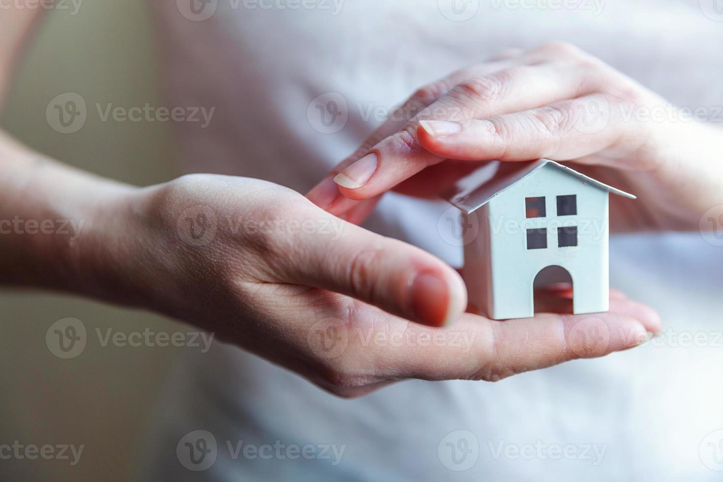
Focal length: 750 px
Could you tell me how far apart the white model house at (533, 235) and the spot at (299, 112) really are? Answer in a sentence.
Measured point to point, the white model house at (533, 235) and the spot at (299, 112) are 103 mm apart.

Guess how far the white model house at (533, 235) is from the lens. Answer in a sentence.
The distance from the camera to the white model house at (533, 235) is 236 mm.

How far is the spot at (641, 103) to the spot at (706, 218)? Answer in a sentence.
The direct distance between the spot at (641, 103) and the spot at (706, 218) works out to 55 mm.

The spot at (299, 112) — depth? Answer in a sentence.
In camera coordinates, the spot at (299, 112) has a depth of 285 mm.

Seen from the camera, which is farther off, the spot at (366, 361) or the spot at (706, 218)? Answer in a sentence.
Between the spot at (706, 218) and the spot at (366, 361), the one that lies farther from the camera is the spot at (706, 218).

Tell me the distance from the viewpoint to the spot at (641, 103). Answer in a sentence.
The distance from the camera to the spot at (641, 103) is 235 mm.

